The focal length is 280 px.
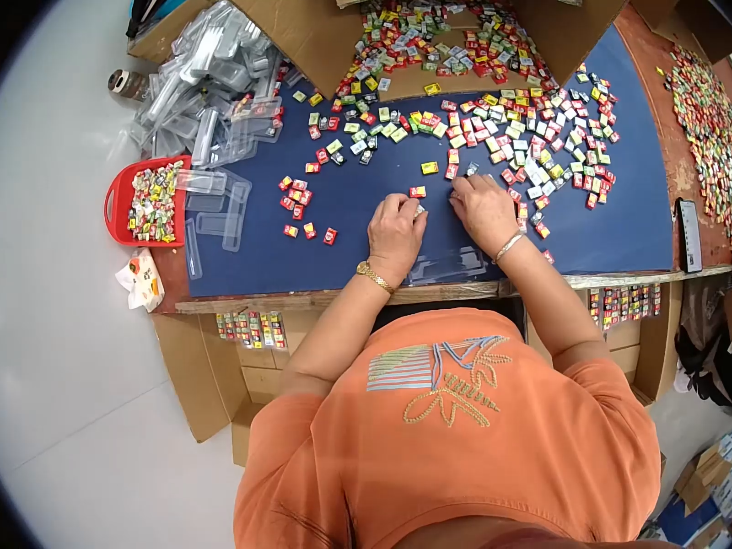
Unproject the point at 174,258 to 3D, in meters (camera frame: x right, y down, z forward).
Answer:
(-0.477, -0.043, 0.583)

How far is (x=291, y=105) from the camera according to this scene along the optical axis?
47.3 centimetres

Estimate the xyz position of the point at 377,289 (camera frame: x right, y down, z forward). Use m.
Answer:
(0.016, 0.022, 0.398)

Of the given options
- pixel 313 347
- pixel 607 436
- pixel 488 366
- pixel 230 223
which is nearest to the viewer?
pixel 607 436

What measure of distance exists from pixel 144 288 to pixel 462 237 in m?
0.752

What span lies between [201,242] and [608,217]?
32.44 inches

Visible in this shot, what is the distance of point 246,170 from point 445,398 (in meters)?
0.531

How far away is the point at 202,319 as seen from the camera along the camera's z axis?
0.752 meters

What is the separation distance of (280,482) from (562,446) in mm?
224

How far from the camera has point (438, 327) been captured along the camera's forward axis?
1.163 feet

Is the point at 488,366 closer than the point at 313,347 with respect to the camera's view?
Yes

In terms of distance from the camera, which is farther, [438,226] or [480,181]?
[438,226]

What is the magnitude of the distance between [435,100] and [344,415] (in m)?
0.490

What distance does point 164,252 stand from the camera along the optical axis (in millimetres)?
586

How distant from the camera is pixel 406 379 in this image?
0.241 m

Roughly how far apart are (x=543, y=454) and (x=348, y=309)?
29.7 cm

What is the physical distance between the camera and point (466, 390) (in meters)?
0.220

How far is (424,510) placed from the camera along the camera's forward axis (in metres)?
0.133

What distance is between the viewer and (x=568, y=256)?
15.42 inches

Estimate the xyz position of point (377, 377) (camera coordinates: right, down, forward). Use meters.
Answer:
(0.010, 0.096, 0.250)

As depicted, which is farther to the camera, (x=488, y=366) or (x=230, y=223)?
(x=230, y=223)

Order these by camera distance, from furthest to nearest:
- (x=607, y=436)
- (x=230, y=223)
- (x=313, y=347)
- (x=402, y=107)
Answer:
(x=230, y=223) → (x=402, y=107) → (x=313, y=347) → (x=607, y=436)

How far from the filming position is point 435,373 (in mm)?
239
